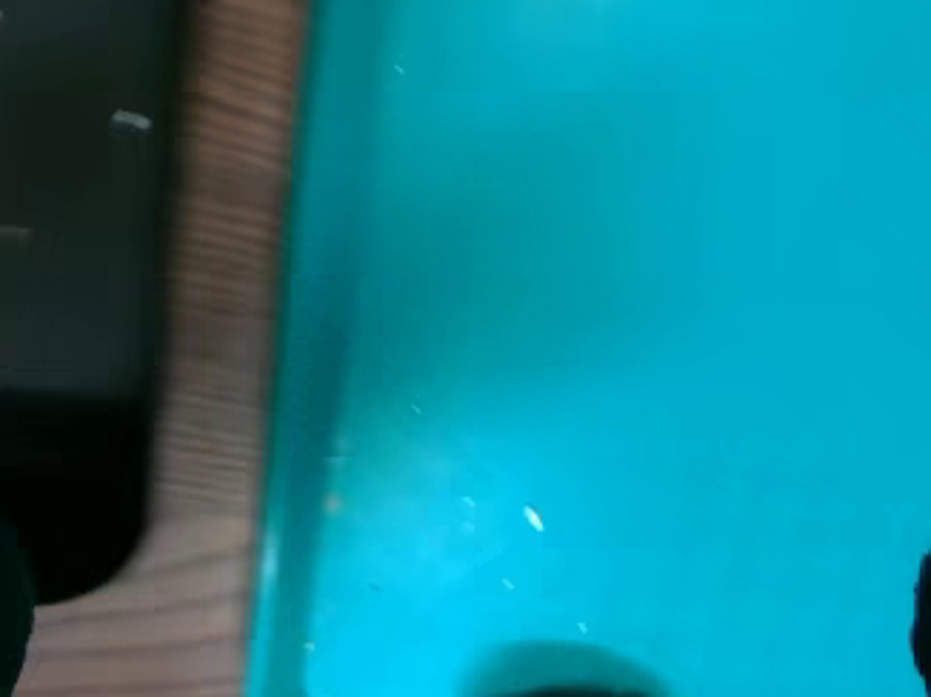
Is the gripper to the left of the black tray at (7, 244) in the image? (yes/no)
no
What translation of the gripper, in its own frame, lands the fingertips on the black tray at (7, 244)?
4.2 inches to the left, 0.8 inches down, 4.6 inches forward
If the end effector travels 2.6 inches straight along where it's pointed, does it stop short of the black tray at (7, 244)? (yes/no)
yes
